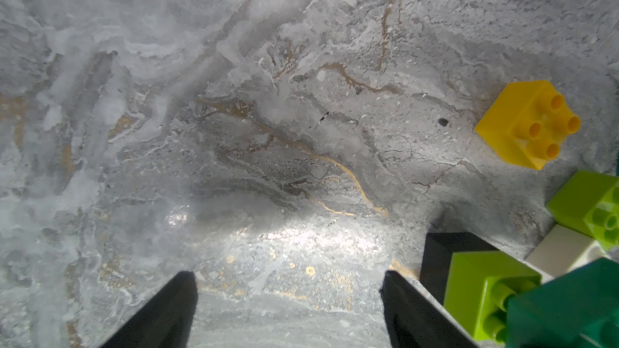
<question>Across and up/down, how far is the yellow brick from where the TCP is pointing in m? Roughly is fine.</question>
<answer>Right: 0.12 metres, then up: 0.05 metres.</answer>
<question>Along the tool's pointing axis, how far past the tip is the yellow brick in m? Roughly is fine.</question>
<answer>0.05 metres.</answer>
